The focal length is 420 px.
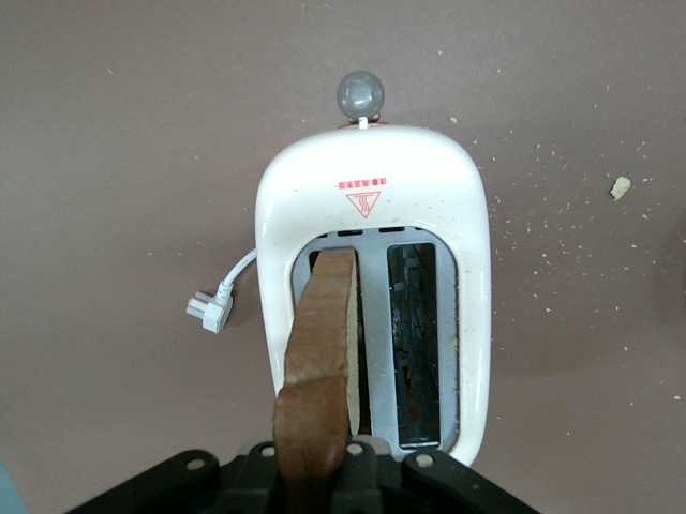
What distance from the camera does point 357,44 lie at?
1.104 ft

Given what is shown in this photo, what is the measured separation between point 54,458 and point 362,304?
448mm

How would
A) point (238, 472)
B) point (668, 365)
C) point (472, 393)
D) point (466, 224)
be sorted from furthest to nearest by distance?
point (668, 365)
point (472, 393)
point (466, 224)
point (238, 472)

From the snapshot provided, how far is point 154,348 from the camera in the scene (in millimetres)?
416

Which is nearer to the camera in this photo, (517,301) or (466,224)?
(466,224)

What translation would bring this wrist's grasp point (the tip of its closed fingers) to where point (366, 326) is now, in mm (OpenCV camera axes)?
(21, -26, 66)

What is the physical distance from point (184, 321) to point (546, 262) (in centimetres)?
34.8

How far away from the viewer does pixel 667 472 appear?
0.432 m

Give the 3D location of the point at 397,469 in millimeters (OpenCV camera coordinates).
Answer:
(14, 58, 114)

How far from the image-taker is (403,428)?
25.6cm

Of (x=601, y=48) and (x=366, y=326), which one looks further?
(x=601, y=48)

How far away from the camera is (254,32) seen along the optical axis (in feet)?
1.104

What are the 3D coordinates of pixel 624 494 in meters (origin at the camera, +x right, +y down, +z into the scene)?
(0.297, 0.250, 0.442)

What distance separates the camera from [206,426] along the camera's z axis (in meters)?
0.439

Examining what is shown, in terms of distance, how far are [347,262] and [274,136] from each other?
0.218 m

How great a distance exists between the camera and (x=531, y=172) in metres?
0.358

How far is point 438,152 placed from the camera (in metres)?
0.205

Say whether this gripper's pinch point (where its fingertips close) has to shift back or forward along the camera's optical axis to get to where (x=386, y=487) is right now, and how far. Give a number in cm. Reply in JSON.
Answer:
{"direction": "back", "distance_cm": 5.7}

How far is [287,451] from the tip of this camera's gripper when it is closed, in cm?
5.6

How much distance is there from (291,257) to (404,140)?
0.271 ft

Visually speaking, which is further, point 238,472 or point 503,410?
point 503,410

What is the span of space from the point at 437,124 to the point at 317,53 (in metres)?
0.116

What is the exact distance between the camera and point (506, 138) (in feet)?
1.154

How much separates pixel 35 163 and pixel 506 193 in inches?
16.60

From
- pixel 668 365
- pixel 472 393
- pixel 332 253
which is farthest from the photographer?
pixel 668 365

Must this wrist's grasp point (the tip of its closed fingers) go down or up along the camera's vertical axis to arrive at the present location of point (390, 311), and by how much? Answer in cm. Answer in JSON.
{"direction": "up", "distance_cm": 3.5}

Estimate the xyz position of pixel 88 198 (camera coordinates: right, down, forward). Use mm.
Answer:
(-237, -58, 378)
